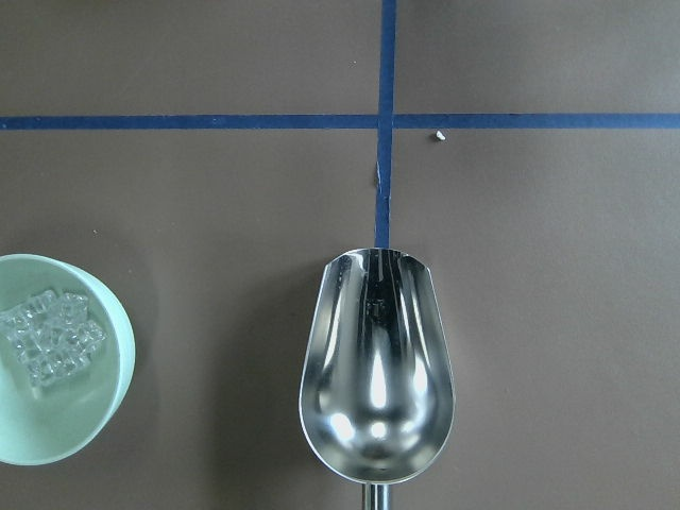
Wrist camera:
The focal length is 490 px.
[request] real length of the empty shiny metal scoop in millimetres?
[reply] 149
[request] Jaw opening for the empty shiny metal scoop in millimetres?
[reply] 95
[request] In this picture, how far from the camera is the empty shiny metal scoop in millimetres?
[reply] 323
